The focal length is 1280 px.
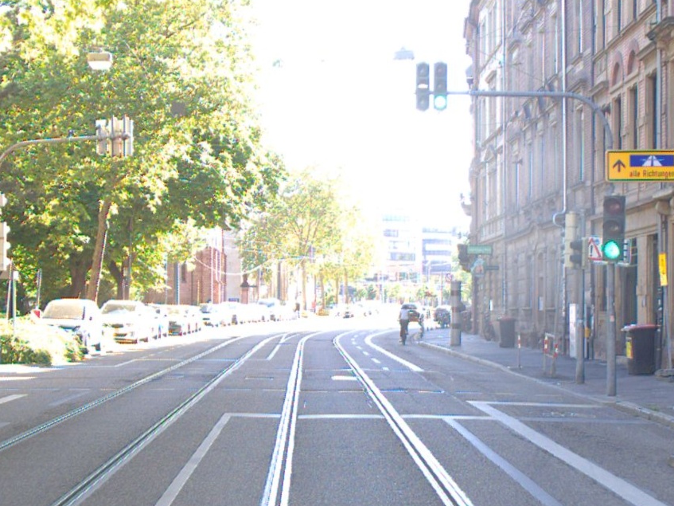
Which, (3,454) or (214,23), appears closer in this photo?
(3,454)

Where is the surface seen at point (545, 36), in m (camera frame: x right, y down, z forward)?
(6.94, -6.88, 43.02)

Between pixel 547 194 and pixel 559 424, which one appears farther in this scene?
pixel 547 194

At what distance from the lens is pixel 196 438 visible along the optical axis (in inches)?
576

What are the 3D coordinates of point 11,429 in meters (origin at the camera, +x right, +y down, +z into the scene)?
(-4.04, 2.08, 15.91)

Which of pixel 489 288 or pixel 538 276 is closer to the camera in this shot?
pixel 538 276

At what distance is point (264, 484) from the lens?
11027 millimetres

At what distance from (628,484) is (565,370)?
63.9 feet

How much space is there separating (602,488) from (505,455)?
7.65 feet

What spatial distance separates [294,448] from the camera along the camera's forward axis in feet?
45.7

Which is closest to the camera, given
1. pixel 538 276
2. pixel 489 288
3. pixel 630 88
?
pixel 630 88

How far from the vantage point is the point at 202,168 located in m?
62.8

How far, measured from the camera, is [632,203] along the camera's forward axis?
101 feet

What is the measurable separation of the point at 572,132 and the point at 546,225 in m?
4.05

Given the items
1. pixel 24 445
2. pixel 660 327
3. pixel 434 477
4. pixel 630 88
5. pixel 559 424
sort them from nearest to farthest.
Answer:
1. pixel 434 477
2. pixel 24 445
3. pixel 559 424
4. pixel 660 327
5. pixel 630 88

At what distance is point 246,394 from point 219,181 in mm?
40825

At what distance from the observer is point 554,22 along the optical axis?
41.9 meters

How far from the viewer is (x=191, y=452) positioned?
1330 centimetres

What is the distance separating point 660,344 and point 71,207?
25689 mm

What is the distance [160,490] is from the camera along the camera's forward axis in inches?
417

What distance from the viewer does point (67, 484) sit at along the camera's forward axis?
10.9m

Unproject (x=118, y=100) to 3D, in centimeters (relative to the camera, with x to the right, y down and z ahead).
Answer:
(-743, -497, 4407)

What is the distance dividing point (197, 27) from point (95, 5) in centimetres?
2098
